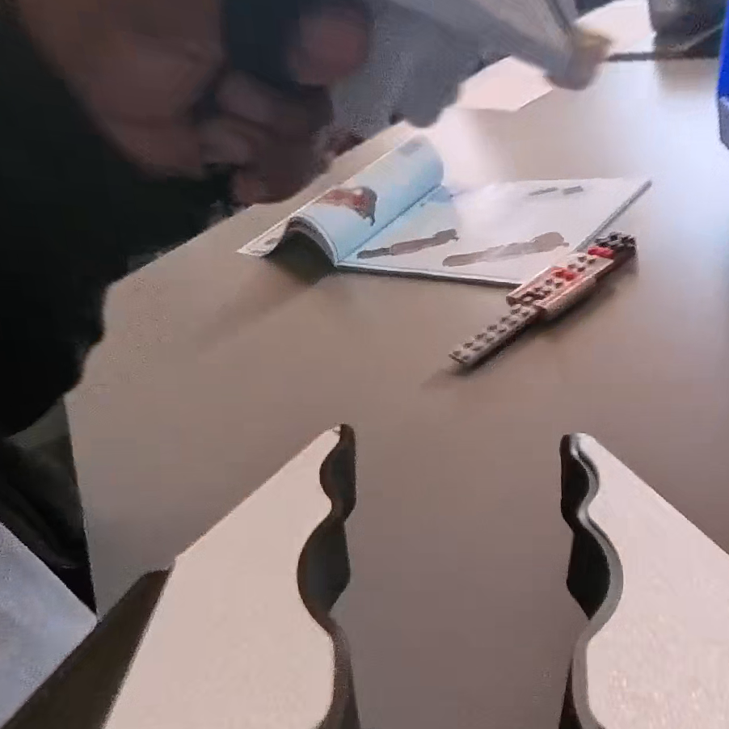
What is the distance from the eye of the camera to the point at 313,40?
21.0cm

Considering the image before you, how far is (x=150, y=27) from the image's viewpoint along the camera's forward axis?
0.243m

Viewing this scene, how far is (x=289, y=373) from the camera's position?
41.6 centimetres

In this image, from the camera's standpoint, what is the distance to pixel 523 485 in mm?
248

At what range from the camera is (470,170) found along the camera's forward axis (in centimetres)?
58.0

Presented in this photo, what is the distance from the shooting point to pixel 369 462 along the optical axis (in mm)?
305

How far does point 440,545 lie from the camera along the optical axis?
241 millimetres

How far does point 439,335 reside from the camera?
37.5 centimetres

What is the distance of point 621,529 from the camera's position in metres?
0.094

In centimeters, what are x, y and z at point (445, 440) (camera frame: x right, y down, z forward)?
(3.9, 3.7, 29.3)
